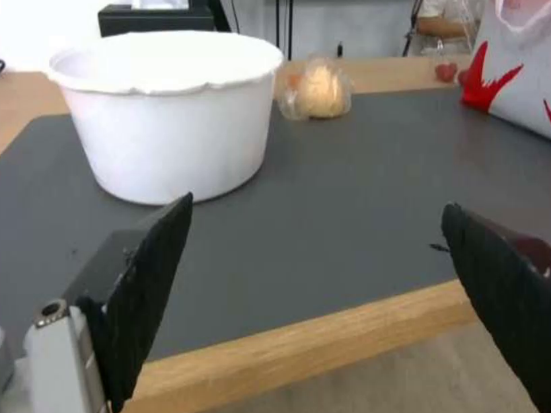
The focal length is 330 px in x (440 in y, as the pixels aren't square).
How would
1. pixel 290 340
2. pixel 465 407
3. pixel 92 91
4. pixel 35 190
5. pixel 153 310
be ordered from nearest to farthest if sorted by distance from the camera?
pixel 153 310 → pixel 290 340 → pixel 92 91 → pixel 35 190 → pixel 465 407

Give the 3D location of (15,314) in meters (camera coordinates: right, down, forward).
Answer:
(-0.168, 0.053, 0.216)

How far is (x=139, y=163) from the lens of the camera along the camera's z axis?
0.292 meters

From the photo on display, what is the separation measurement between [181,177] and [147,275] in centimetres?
21.1

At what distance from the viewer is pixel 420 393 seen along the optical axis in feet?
3.303

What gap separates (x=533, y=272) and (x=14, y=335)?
0.262 metres

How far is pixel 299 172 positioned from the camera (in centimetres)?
37.2

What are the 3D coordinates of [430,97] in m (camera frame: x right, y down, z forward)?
(0.289, -0.153, 0.597)

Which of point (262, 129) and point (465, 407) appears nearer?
point (262, 129)

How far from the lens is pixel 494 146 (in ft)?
1.425

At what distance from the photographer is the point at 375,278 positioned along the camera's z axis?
0.821 ft

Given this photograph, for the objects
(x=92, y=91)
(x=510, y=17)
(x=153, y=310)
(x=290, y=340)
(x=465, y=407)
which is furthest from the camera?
(x=465, y=407)

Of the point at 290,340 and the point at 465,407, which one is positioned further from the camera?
the point at 465,407

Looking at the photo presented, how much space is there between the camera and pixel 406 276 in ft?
0.826

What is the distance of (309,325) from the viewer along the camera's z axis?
0.218 meters

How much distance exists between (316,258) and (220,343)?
0.096m

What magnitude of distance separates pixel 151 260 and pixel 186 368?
0.113 meters

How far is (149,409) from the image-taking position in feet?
0.616

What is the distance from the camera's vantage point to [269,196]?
1.097 ft

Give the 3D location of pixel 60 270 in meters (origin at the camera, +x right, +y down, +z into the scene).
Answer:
(-0.160, 0.036, 0.249)

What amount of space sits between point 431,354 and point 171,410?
114.4cm

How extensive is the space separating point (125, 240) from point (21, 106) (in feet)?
1.858

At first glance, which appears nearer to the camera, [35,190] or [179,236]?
[179,236]
